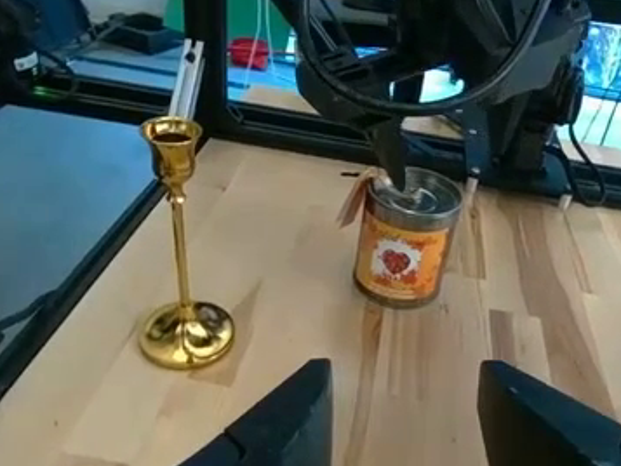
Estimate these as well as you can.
lateral move to align with the cylindrical holder located at (186,336) (m; positive means right): -0.134
fingertips → the orange label located at (399,263) (m): 0.330
